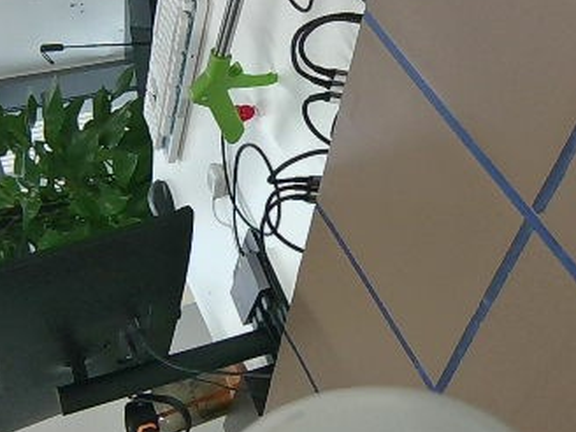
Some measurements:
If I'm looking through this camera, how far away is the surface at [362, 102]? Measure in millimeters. ~714 mm
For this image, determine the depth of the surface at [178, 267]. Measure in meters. ~1.109 m
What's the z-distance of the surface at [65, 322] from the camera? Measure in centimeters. ~108.8 cm
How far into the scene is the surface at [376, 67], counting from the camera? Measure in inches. ~26.7 in
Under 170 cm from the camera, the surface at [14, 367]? yep
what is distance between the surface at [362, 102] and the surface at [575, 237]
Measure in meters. ~0.259 m
